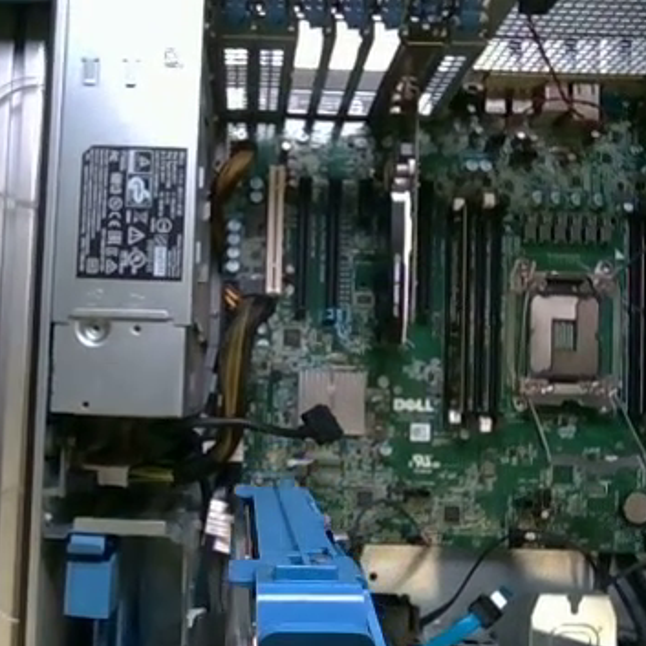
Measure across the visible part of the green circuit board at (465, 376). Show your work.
True size ≈ 29.5 cm
Edge pixels: (457, 113), (471, 547)
Size in pixels = √((471 - 457)² + (547 - 113)²) = 434 px
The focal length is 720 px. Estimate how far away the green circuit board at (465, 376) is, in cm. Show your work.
Distance = focal length · true size / size in pixels = 720 · 29.5 / 434 = 48.9 cm
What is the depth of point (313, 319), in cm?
49.0
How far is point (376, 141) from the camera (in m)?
0.496
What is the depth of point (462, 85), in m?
0.470
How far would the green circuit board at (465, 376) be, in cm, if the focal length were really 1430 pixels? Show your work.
Distance = focal length · true size / size in pixels = 1430 · 29.5 / 434 = 97.2 cm
